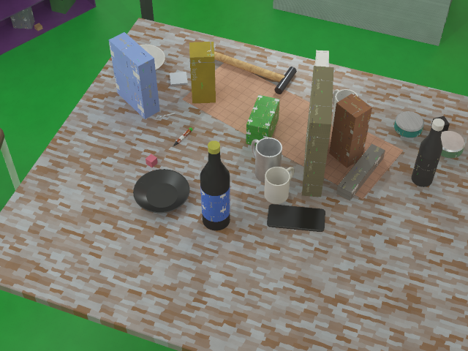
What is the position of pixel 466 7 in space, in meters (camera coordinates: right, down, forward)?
(1.253, -0.906, 4.070)

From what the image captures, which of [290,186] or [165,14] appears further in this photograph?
[165,14]

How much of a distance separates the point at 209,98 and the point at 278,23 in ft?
5.832

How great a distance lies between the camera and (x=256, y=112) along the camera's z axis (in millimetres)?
2203

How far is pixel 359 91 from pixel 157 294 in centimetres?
94.7

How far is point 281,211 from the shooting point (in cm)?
206.6

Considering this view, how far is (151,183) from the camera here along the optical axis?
213.1 centimetres

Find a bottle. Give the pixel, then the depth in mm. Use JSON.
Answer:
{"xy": [428, 156], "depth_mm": 2034}

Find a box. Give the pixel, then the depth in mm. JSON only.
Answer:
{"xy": [349, 129], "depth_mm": 2067}

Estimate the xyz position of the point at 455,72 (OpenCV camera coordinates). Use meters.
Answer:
(1.097, -0.513, 3.741)

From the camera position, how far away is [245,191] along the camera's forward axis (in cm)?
212.1

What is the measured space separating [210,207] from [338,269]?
369 mm

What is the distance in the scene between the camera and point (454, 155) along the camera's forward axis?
218.7cm

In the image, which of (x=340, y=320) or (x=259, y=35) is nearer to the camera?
(x=340, y=320)

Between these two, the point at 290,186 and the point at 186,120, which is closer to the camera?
the point at 290,186

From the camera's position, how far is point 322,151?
196.3 cm

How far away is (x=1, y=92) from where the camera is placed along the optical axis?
3650 millimetres

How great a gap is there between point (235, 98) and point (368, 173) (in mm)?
500

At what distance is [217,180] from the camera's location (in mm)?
1885
